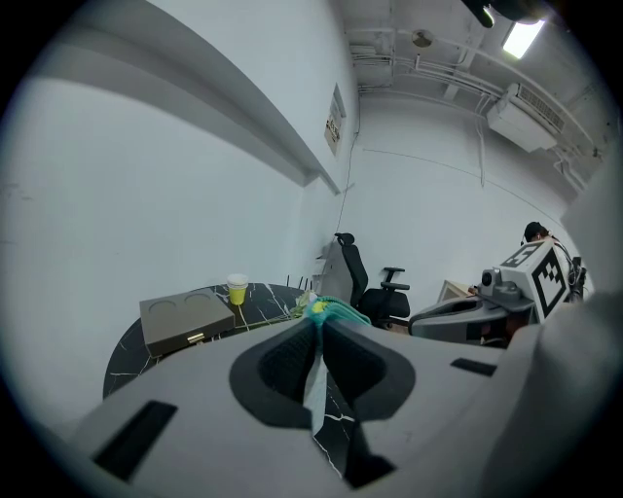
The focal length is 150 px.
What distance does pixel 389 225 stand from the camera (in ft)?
5.36

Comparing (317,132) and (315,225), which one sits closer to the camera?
(317,132)

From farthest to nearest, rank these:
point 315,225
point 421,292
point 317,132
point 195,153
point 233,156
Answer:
point 421,292
point 315,225
point 317,132
point 233,156
point 195,153

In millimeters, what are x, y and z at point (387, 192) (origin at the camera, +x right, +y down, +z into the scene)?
(876, -668, 1595)

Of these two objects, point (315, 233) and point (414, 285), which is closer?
point (315, 233)

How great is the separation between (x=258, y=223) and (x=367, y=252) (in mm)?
1385

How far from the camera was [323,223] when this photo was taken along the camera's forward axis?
5.078 feet

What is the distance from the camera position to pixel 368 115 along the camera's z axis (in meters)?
1.52

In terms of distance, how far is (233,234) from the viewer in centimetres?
62.3

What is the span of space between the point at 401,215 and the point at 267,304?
1.71 metres

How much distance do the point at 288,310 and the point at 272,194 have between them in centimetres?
64.6

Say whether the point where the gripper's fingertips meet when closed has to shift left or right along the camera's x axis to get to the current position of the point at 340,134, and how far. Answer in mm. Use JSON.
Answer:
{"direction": "right", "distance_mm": 249}

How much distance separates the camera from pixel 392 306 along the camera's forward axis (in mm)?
1213

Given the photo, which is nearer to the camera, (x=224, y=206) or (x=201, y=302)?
(x=201, y=302)

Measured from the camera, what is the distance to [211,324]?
30.8cm

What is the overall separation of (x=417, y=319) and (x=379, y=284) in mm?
1798

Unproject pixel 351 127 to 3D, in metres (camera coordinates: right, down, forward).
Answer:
(0.453, -1.466, 1.474)

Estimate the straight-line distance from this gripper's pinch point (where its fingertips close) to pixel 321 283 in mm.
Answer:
1854

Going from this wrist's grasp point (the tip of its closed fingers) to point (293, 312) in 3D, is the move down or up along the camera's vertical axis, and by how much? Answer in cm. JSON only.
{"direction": "down", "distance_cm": 17.7}

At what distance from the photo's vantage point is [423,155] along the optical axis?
1.38 m

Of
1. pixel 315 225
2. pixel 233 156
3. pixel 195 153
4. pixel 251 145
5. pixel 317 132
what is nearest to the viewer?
pixel 195 153

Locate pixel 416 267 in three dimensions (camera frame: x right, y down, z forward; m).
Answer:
(1.227, 0.247, 1.568)

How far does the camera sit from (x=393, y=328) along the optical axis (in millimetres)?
1607

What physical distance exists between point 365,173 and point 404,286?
137.1cm

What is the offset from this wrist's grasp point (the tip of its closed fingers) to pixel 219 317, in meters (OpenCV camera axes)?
(-0.268, 0.138, 0.228)

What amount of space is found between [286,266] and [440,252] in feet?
5.77

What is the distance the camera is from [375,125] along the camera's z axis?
1524 millimetres
